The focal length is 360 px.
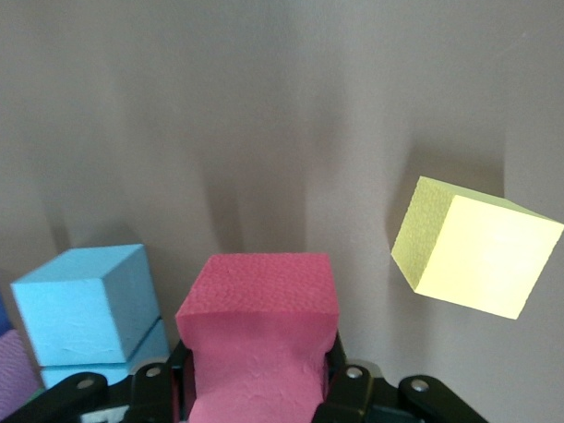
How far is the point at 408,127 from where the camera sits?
235mm

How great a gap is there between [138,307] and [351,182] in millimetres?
174

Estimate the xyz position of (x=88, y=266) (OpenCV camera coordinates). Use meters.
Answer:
(-0.128, 0.036, 0.235)

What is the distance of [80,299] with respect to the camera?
0.218 meters

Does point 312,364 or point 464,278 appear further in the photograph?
point 464,278

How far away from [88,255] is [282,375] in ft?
0.614

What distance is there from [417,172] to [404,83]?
0.192 ft

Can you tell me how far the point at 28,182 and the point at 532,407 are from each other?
0.432 meters

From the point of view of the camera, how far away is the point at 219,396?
13.7 centimetres

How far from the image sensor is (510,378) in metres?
0.280

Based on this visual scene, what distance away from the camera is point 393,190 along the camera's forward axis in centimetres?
24.7

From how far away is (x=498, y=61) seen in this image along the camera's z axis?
0.726 feet

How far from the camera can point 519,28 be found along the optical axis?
21.6 cm

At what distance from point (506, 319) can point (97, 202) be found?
0.319 metres

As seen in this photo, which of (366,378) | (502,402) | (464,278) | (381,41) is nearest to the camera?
(366,378)

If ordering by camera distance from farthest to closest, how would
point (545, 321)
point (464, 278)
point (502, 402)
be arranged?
point (502, 402) → point (545, 321) → point (464, 278)

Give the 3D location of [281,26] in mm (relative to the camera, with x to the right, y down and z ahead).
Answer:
(0, -115, 224)

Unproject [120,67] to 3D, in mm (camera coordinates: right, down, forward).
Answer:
(-106, -95, 237)

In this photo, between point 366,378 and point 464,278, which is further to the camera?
point 464,278

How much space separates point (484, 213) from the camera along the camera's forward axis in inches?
7.33

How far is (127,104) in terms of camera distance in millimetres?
243

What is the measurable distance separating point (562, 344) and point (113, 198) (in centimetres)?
35.8

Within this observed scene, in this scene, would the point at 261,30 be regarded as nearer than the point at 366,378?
No
